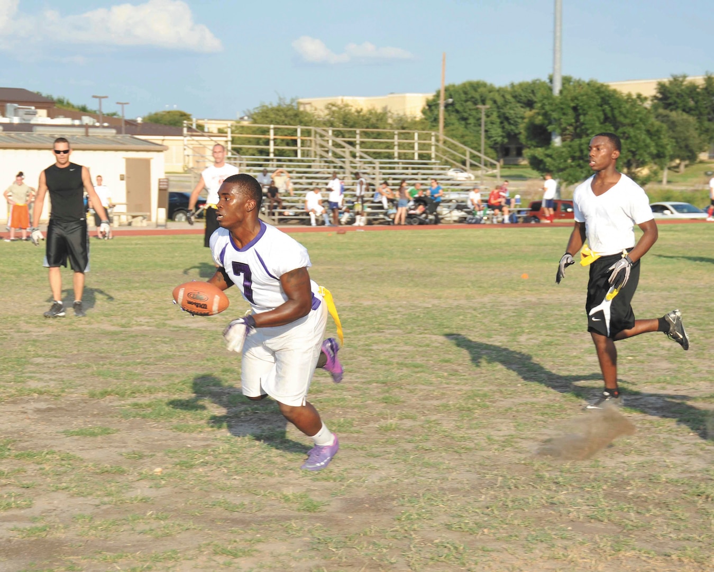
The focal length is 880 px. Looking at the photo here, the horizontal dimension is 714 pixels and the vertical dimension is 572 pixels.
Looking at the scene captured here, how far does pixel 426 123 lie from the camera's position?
52.2m

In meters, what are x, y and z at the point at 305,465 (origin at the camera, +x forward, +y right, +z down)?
(4.95, -0.29, 1.01)

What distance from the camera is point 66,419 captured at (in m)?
5.95

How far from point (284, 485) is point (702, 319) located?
688 cm

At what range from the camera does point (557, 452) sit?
5281mm

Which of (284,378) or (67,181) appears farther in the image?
(67,181)

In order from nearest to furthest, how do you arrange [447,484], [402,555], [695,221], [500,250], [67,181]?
[402,555] < [447,484] < [67,181] < [500,250] < [695,221]

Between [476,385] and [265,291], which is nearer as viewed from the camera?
[265,291]

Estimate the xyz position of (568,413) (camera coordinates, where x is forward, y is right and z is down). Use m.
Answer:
(6.19, 1.49, 0.90)

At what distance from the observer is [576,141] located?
47.5 metres

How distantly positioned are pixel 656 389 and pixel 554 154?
4231cm

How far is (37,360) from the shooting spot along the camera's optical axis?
25.5 feet

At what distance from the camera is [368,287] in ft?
42.1

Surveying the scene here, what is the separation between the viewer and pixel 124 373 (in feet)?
24.1

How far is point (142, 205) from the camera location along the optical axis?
1305 inches

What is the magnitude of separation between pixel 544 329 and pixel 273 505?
5.65 meters

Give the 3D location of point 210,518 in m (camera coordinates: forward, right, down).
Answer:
(4.21, -0.70, 1.11)

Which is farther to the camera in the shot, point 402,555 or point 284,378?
point 284,378

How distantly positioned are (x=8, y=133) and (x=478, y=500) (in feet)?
110

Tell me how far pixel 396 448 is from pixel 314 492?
91cm

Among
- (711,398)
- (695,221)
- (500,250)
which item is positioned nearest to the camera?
(711,398)

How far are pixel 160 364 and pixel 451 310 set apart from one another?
4.21 meters

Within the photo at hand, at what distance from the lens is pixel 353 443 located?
216 inches
